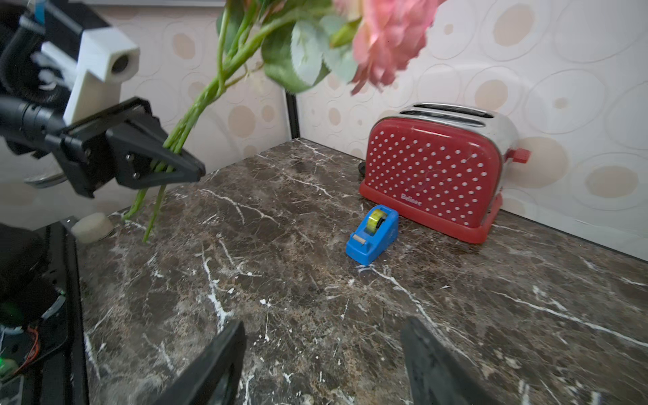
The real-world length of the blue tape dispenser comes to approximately 12.1 cm.
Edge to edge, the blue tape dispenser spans 6.4 cm.
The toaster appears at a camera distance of 38.7 cm.
